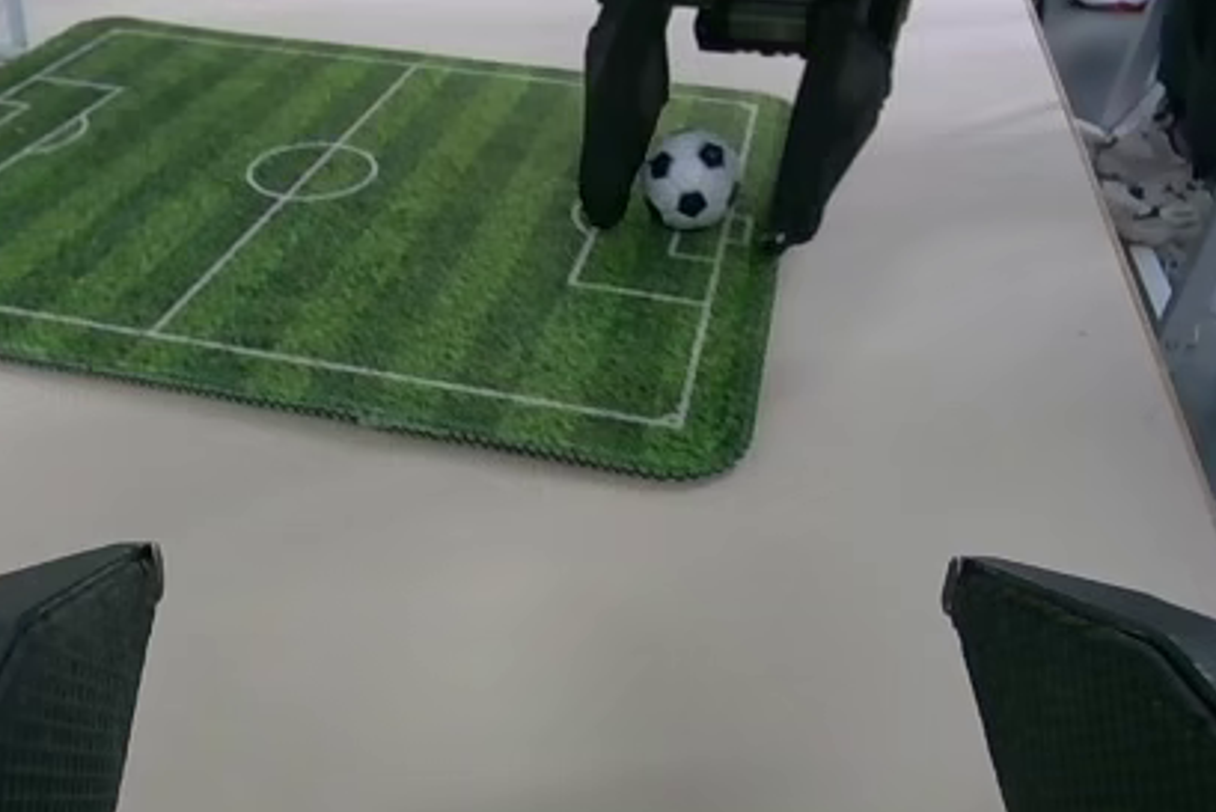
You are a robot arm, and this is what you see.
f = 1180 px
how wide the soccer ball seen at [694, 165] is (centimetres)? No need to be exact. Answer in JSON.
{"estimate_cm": 2}

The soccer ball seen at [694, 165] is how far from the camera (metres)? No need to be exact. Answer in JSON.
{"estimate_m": 0.26}

